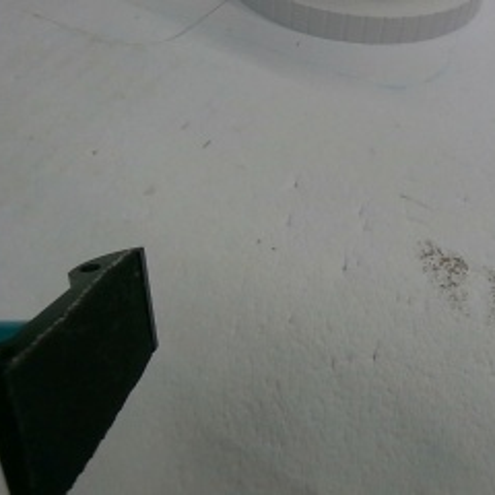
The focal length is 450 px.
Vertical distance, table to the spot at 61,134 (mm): 0
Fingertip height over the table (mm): 39
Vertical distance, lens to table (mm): 134
